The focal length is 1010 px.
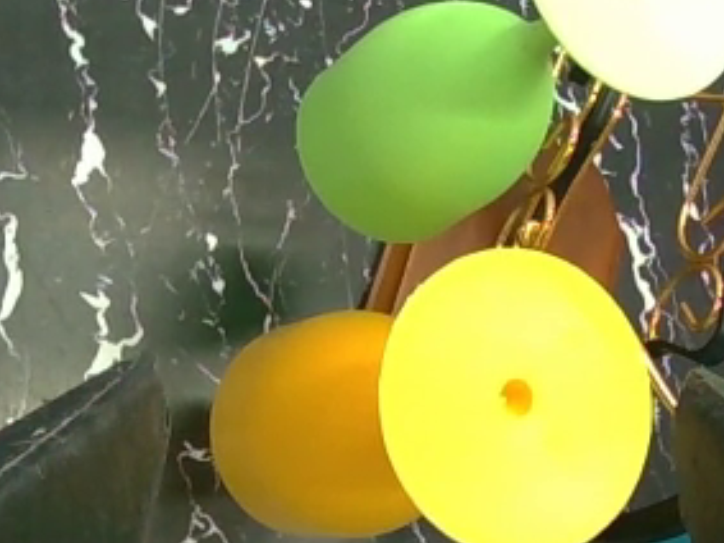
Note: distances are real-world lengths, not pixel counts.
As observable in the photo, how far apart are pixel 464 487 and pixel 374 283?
0.285 m

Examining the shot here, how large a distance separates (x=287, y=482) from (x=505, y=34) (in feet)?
0.527

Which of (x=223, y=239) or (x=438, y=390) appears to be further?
(x=223, y=239)

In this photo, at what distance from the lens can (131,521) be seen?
0.448 feet

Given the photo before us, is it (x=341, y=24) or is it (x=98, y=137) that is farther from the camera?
(x=341, y=24)

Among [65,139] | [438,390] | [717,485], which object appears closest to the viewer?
[717,485]

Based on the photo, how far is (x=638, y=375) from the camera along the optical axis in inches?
10.01

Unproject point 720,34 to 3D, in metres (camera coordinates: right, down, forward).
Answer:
(0.102, -0.067, 0.278)

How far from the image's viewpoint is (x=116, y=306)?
1.519 feet

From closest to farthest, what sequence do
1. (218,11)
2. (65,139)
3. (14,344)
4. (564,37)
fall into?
(564,37) → (14,344) → (65,139) → (218,11)

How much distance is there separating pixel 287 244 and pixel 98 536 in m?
0.386

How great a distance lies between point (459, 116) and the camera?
0.331 metres

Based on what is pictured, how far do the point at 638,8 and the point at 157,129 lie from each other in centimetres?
28.5

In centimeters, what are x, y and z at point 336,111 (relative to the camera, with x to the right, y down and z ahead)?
(-0.9, -5.9, 37.0)

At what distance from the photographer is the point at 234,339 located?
0.481m

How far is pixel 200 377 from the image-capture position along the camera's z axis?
1.540 ft

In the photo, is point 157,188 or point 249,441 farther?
point 157,188

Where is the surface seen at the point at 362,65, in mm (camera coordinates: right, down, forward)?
(0, -74, 359)

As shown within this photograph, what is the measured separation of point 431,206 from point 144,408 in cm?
23.7

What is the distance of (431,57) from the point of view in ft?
1.093

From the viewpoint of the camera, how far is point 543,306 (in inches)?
9.80

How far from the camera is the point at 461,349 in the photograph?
9.42 inches

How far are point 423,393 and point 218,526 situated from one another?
248mm
